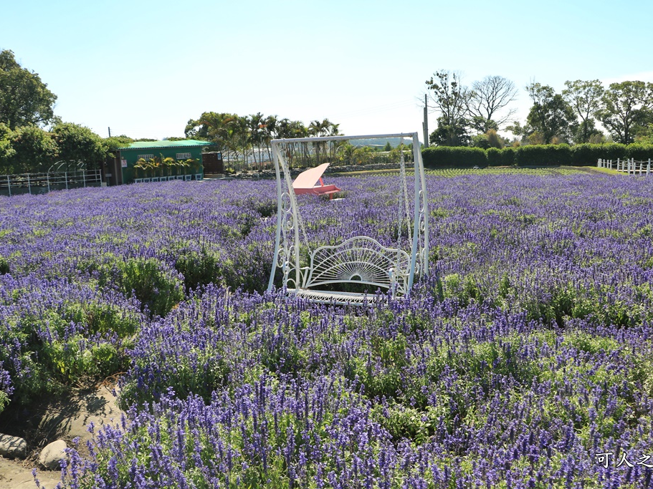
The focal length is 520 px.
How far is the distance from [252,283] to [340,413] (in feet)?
11.6

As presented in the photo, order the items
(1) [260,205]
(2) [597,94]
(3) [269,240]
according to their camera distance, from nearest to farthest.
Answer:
1. (3) [269,240]
2. (1) [260,205]
3. (2) [597,94]

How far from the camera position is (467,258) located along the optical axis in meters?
5.53

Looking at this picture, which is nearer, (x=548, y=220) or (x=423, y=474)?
(x=423, y=474)

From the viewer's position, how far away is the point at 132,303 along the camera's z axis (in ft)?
16.2

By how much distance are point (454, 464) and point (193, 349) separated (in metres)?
1.95

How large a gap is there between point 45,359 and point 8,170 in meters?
24.8

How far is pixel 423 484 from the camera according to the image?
202cm

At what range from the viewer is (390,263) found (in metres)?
5.79

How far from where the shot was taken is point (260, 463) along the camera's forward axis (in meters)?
2.40

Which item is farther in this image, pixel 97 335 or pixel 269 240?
pixel 269 240

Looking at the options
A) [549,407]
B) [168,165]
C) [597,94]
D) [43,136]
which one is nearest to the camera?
[549,407]

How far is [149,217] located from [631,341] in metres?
7.90

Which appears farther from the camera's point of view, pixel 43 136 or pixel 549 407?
pixel 43 136

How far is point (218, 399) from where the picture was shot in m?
3.00

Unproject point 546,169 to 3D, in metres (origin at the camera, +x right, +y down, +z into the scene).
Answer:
(13.80, -4.72, 32.09)

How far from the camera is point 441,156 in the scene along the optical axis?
39.8 meters

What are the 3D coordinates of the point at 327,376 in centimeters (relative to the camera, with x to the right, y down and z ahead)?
(1, 81, 317)

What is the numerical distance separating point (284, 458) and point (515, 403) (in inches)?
48.8

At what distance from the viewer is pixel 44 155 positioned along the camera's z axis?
2527 cm

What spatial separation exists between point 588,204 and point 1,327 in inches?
351

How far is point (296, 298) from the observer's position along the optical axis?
15.2ft

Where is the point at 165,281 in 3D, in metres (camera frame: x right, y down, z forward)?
(-1.72, 0.40, 5.57)
